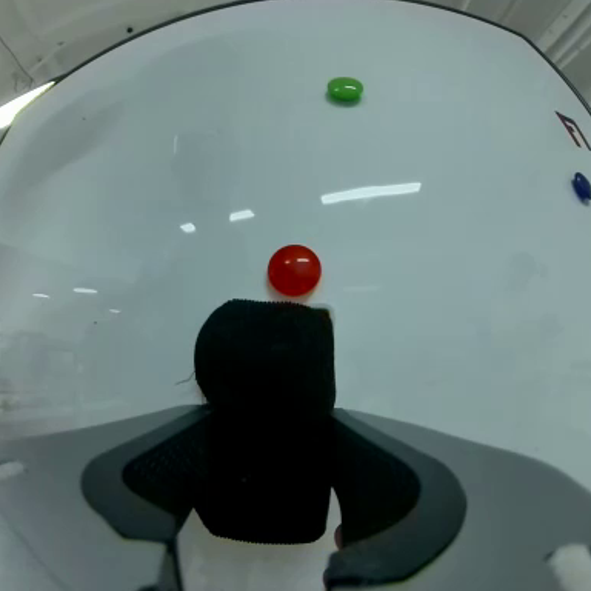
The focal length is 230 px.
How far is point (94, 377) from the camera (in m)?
0.139
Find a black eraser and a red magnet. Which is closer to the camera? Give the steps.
Black eraser: pixel (263, 399), depth ≈ 8.9 cm
Red magnet: pixel (293, 270), depth ≈ 12.4 cm
Compare the depths: 8.9 < 12.4
Closer: black eraser
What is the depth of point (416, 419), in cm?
10.8
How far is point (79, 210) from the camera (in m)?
0.172
